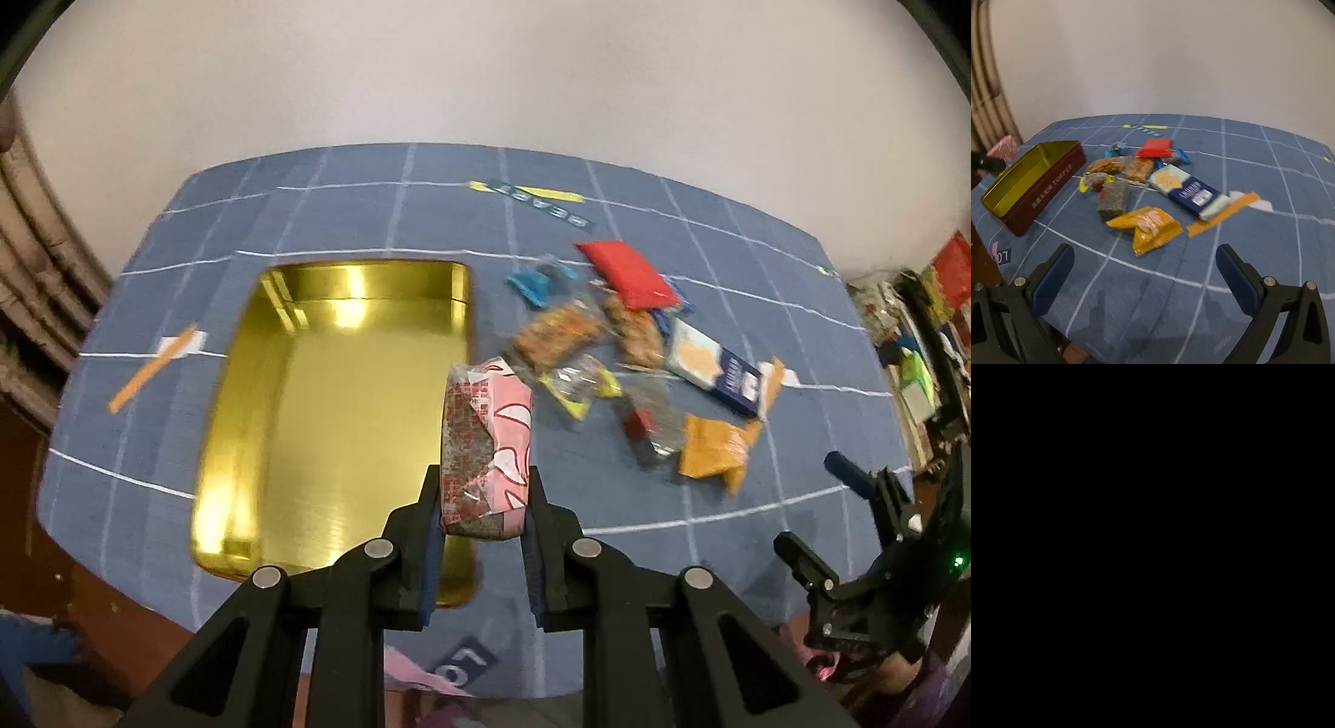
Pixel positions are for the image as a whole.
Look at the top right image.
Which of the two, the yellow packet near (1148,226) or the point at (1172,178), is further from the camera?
the point at (1172,178)

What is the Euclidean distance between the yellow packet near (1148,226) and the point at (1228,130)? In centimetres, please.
approx. 37.3 centimetres

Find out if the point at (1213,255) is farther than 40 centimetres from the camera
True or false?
false

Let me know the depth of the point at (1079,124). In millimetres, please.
approx. 609 millimetres

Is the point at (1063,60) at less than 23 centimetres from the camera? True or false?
false

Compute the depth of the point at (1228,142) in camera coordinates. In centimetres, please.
approx. 37.5 centimetres

